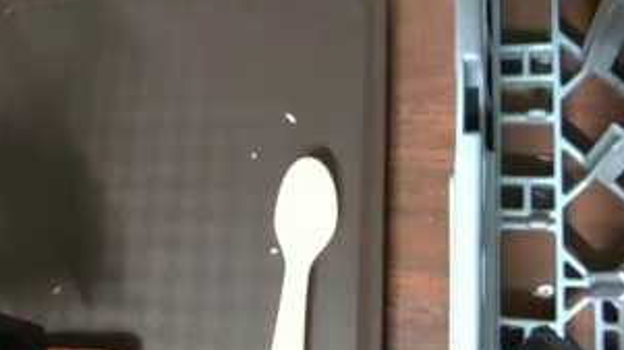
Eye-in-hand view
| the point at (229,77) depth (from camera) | 399 mm |
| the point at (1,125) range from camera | 436 mm |
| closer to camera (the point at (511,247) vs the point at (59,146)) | The point at (511,247) |
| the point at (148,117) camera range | 408 mm |
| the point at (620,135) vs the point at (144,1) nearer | The point at (620,135) |
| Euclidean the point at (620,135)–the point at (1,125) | 369 mm |
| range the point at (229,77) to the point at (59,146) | 123 mm |
